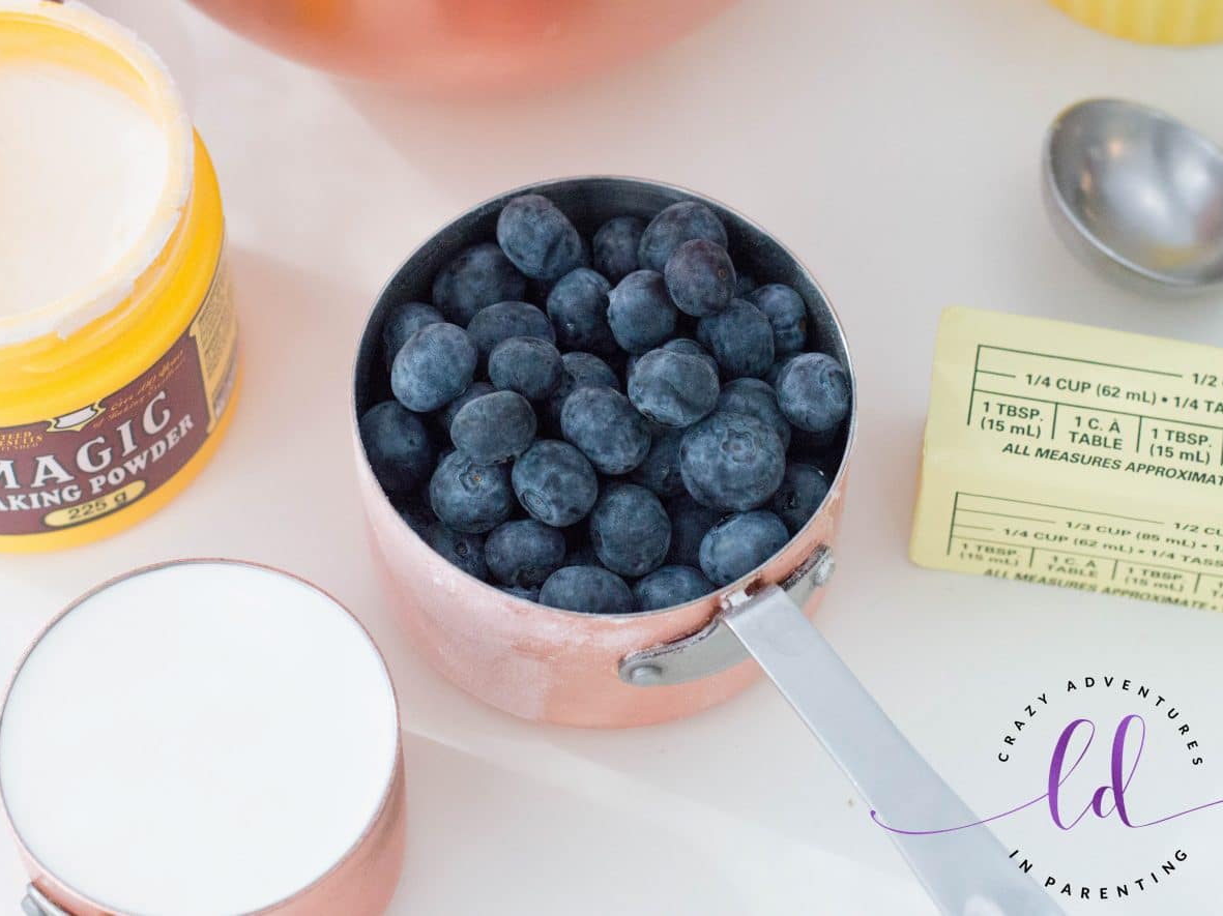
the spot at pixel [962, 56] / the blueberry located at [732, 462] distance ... 15 centimetres
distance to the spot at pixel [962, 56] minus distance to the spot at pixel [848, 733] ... 13 centimetres
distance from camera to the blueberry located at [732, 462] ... 40 centimetres
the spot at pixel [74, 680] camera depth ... 40 centimetres
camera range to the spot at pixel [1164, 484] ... 42 centimetres
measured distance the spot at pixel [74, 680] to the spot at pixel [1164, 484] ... 19 centimetres
